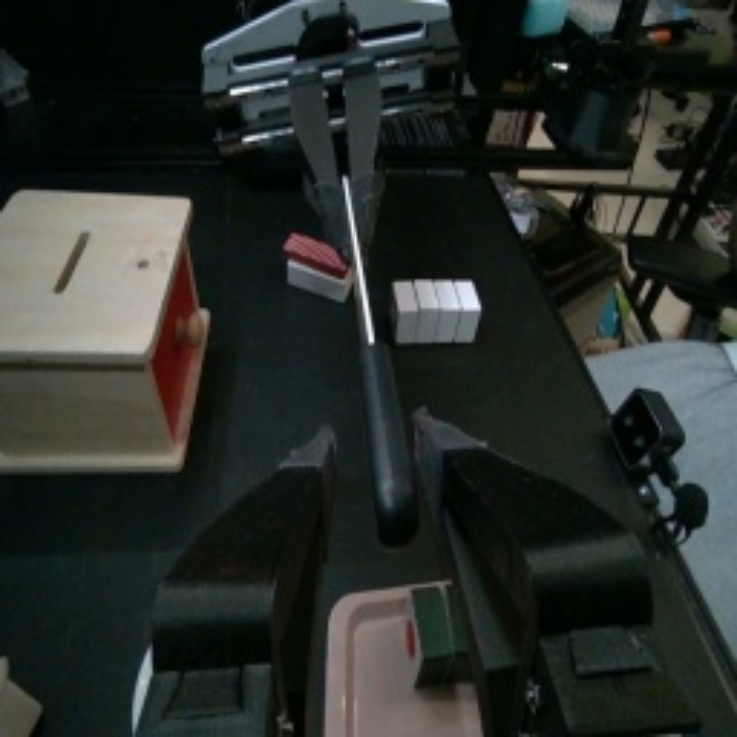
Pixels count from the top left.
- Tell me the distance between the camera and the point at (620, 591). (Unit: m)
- 0.07 metres.
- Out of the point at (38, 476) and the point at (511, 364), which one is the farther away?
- The point at (511, 364).
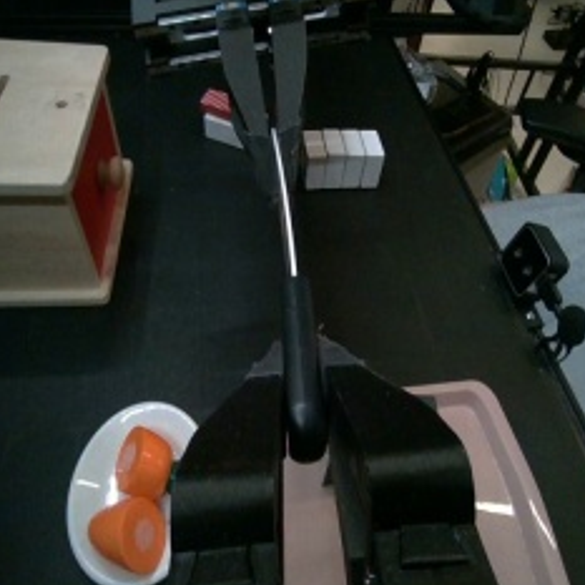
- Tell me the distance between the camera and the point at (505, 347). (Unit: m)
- 0.39 metres.
